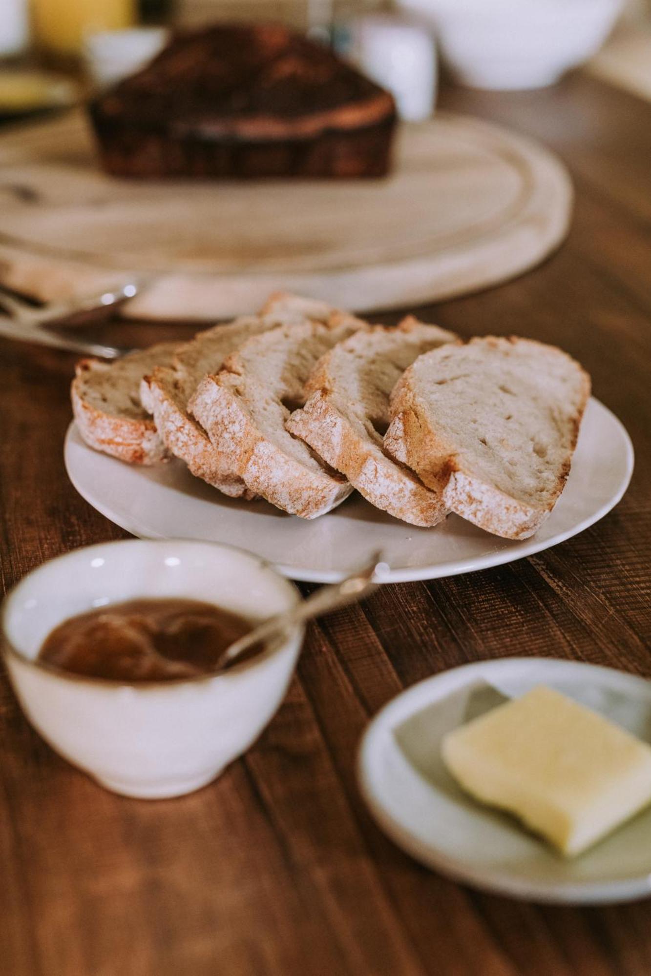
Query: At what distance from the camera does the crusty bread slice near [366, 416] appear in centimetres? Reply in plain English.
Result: Estimated at 67.4 cm.
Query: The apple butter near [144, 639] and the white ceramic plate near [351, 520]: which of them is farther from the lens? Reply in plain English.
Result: The farther one is the white ceramic plate.
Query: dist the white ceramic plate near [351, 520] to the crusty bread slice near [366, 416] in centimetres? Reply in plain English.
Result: My estimate is 5.4 cm.
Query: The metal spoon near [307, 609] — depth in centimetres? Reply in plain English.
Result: The depth is 50.8 cm.
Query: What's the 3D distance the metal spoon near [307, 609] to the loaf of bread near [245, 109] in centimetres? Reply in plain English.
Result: Somewhere around 60.5 cm.
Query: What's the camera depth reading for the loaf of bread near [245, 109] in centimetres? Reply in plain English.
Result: That's 103.1 cm.
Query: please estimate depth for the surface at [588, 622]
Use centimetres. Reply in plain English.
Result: Roughly 60.8 cm from the viewpoint.
